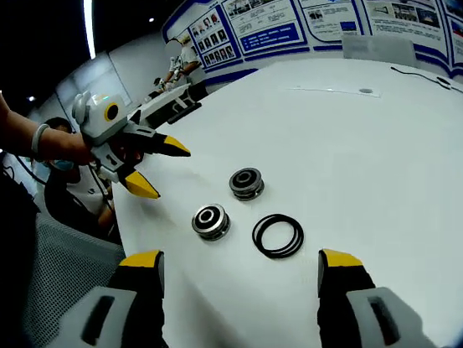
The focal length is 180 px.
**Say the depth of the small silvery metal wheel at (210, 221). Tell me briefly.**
18.2 centimeters or so.

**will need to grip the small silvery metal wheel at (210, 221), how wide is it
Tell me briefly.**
Approximately 3.9 centimeters.

